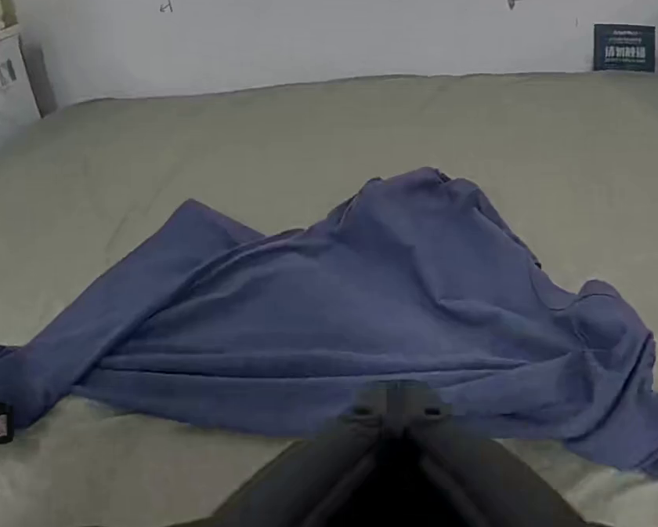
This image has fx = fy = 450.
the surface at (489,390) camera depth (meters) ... 0.270
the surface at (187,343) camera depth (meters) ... 0.382
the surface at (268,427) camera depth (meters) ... 0.315
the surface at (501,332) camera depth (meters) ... 0.323
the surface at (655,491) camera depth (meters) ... 0.216
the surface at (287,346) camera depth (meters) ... 0.360
